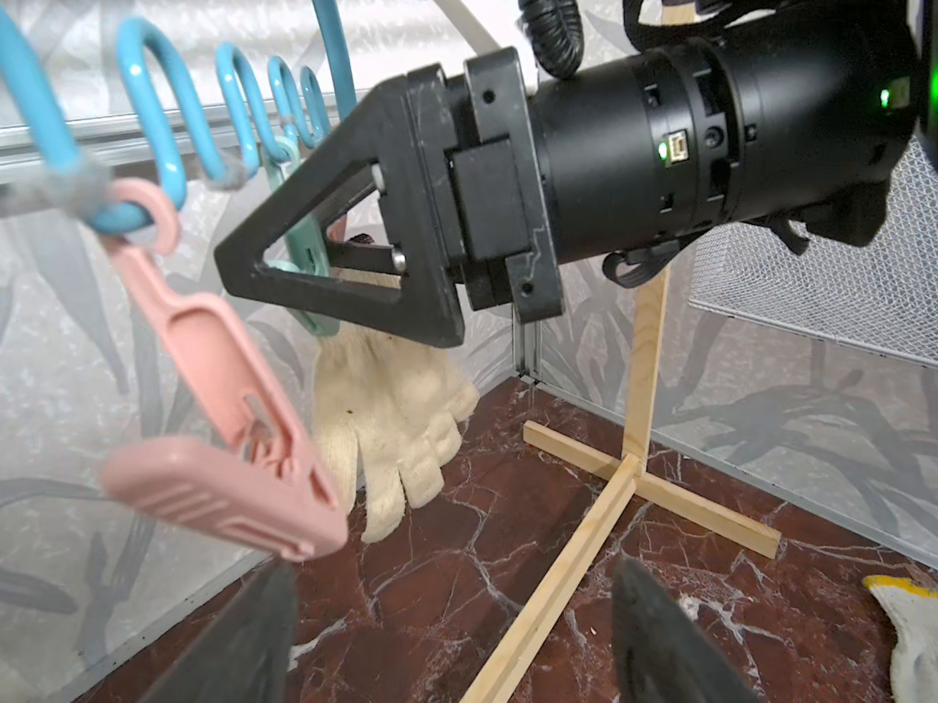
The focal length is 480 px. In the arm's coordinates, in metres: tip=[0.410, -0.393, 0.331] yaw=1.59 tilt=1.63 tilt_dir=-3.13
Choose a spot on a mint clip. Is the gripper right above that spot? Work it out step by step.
Mint clip: pixel (304, 244)
Spot straight below the gripper: below the picture
Offset right in the picture: about -0.047 m
Offset up in the picture: about 0.095 m
Picture right, in the arm's axes = (cos(yaw), sin(yaw)) = (cos(1.59), sin(1.59)) = (-0.019, 1.000)
Picture up, in the arm's axes = (-sin(yaw), cos(yaw)) = (-1.000, -0.019)
Move = offset right * picture right + offset up * picture up = -0.047 * (-0.019, 1.000) + 0.095 * (-1.000, -0.019) = (-0.094, -0.049) m
Target = tip + move = (0.410, -0.393) + (-0.094, -0.049) = (0.316, -0.442) m
Distance to move = sqrt((-0.094)^2 + (-0.049)^2) = 0.106 m
Lined up (within 0.02 m)? 0.106 >= 0.02, so no
